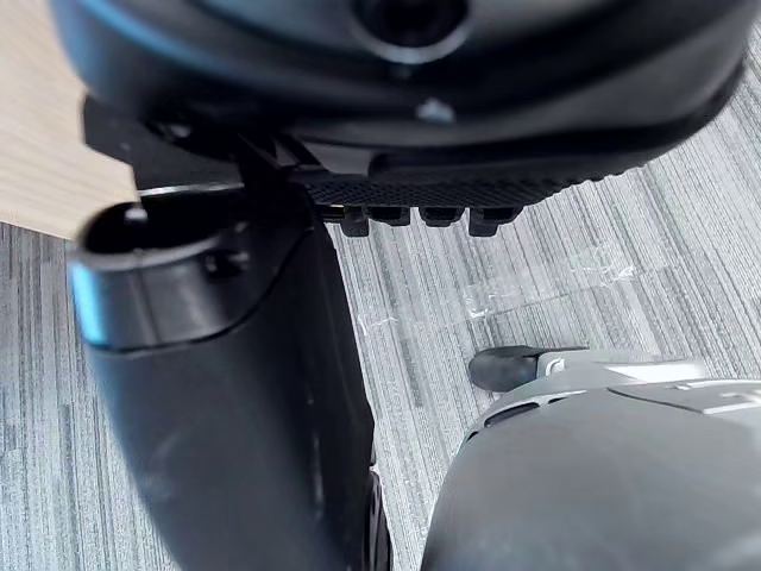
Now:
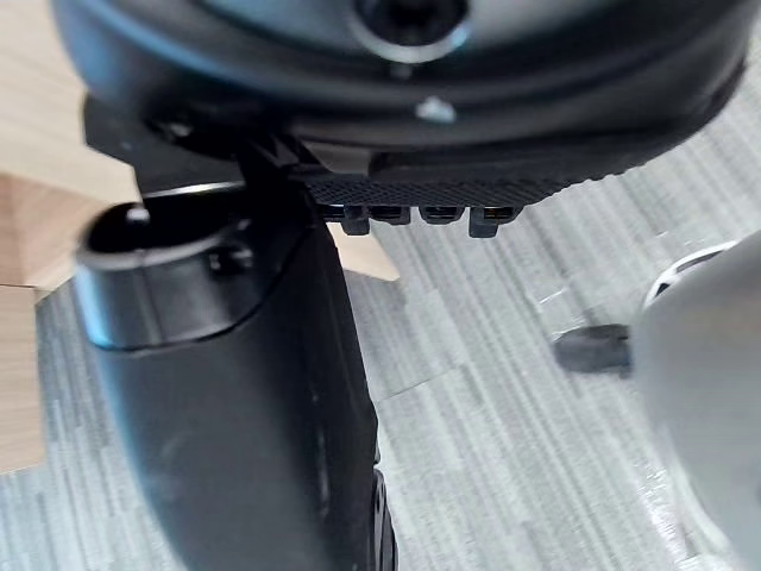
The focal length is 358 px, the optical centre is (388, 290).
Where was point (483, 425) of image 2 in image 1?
hidden
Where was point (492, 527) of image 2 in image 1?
hidden
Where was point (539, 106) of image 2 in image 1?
on the gripper
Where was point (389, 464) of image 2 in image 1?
hidden
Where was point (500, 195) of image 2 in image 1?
on the gripper
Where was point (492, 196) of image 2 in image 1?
on the gripper
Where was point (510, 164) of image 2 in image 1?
on the gripper
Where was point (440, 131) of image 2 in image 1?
on the gripper
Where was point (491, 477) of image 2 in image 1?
hidden
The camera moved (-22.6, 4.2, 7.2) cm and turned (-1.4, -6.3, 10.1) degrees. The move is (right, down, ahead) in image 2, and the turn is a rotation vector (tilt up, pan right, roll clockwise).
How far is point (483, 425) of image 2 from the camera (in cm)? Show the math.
In image 1: hidden, so can't triangulate
Depth by eye ≈ 56.7 cm
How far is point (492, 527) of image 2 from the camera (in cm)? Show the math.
In image 1: hidden, so can't triangulate
Depth by eye ≈ 55.2 cm
